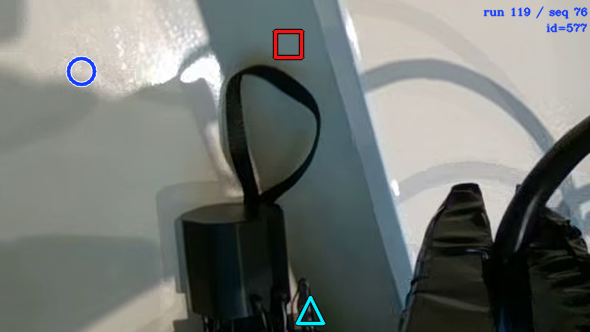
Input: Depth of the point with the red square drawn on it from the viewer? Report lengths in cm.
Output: 28.3 cm
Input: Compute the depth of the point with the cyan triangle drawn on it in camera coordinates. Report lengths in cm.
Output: 28.0 cm
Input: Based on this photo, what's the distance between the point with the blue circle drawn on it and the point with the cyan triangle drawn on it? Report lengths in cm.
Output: 11.7 cm
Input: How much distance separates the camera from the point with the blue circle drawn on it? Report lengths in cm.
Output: 27.5 cm
